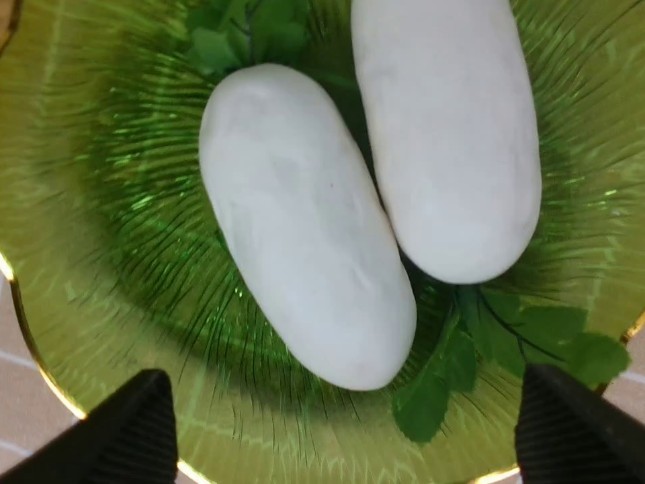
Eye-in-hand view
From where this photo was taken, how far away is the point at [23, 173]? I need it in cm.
23.4
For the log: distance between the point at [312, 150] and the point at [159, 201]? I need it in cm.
8.7
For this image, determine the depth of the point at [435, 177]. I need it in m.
0.199
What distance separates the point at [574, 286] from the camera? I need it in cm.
23.0
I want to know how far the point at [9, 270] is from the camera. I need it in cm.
22.9
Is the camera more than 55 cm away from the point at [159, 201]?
No.
